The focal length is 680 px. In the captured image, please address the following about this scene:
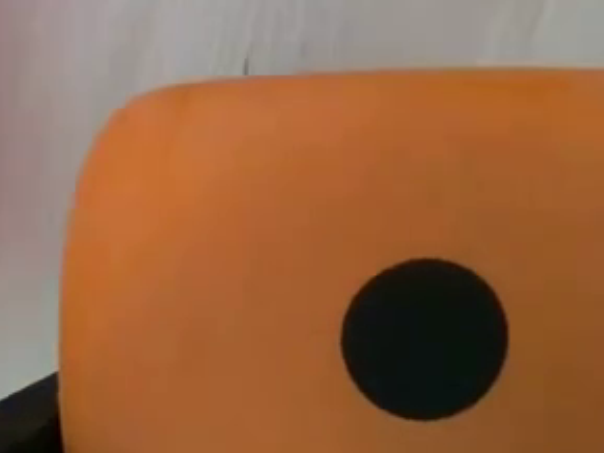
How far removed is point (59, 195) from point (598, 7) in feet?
0.49

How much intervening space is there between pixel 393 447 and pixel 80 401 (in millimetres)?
33

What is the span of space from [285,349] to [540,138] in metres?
0.03

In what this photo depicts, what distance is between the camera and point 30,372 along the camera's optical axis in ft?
0.61

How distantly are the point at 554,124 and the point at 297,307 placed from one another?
3.1cm

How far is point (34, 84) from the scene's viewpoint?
7.19 inches

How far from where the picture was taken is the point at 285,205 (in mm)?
67

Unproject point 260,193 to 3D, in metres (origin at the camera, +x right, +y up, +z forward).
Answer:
(-0.004, 0.003, 0.067)

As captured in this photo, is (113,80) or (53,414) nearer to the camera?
(53,414)

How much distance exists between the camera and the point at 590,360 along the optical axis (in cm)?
6.7

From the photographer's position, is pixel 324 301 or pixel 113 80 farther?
pixel 113 80

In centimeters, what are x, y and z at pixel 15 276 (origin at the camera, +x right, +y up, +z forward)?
(-7.8, -1.4, 18.4)

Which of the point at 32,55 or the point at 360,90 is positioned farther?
the point at 32,55

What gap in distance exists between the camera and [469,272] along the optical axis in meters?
0.07

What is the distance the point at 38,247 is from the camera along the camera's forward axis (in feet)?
0.60

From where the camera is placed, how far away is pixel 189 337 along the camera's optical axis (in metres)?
0.07

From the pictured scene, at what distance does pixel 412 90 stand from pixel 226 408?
3.8 centimetres

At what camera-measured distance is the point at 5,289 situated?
0.18 metres

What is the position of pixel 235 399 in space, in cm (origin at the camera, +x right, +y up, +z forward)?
(-0.7, -1.8, 6.8)

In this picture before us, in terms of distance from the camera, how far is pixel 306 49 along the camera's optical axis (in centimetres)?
17.7

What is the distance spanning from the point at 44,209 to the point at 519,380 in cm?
14.9
